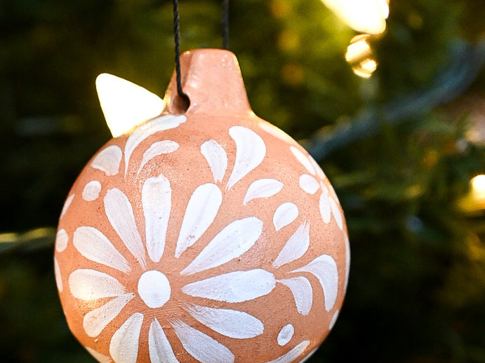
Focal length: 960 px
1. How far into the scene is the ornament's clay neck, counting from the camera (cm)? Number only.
19.9
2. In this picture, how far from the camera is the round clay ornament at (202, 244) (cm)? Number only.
17.9
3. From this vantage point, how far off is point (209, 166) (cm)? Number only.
18.3
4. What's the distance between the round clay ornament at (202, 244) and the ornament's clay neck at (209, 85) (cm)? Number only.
3.8
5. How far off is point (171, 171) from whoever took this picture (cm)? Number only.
18.3
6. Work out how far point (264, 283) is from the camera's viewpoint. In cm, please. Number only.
18.1
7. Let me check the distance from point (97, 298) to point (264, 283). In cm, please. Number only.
3.3
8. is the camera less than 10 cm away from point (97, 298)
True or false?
false
